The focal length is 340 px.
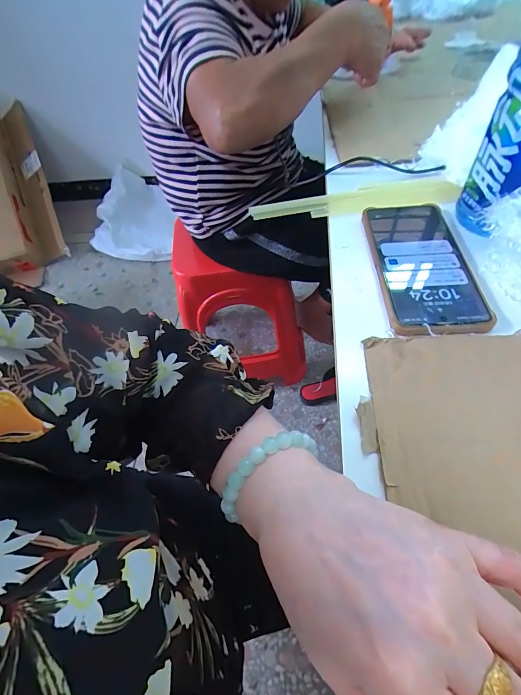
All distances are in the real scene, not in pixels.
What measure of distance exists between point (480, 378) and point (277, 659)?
0.85 m

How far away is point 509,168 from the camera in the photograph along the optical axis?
11.56 inches

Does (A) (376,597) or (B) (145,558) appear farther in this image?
(B) (145,558)

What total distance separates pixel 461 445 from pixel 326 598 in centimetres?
13.0

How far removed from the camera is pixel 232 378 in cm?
25.2

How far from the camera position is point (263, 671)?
0.75 meters

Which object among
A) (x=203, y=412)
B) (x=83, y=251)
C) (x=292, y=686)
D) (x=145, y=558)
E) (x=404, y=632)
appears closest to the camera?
(x=404, y=632)

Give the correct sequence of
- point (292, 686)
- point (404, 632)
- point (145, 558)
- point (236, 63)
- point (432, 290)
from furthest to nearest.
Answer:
point (292, 686), point (236, 63), point (432, 290), point (145, 558), point (404, 632)

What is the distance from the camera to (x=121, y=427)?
217mm

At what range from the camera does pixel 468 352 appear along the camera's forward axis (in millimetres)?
261

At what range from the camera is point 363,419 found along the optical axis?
9.38 inches

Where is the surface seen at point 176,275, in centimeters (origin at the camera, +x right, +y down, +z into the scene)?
(-20.5, -17.4, 83.8)

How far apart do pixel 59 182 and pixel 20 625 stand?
8.426ft

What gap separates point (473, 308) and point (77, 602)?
313 mm

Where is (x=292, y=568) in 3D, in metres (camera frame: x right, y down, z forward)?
(0.015, 0.103, 0.161)

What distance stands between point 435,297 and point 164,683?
0.31 m

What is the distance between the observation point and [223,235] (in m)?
0.74

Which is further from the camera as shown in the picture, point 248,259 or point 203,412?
point 248,259

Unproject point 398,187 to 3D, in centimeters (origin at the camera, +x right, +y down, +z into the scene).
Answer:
(16.4, -19.1, 41.0)

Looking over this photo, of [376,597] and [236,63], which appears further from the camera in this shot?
[236,63]

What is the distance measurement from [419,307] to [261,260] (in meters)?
0.55

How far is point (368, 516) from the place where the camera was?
0.536ft

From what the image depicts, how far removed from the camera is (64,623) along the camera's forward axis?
12.7 centimetres
